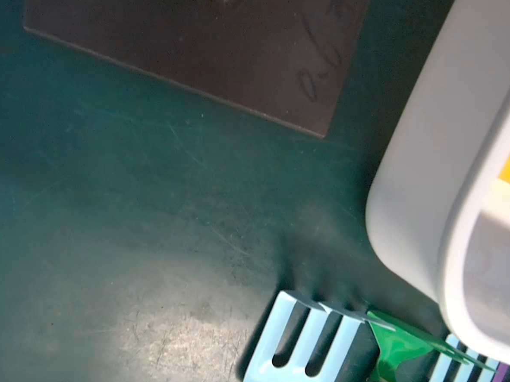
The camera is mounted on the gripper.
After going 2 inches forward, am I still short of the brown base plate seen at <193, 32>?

yes

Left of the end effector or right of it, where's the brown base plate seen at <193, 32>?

left

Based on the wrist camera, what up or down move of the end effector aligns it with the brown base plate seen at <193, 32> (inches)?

3.9 inches up

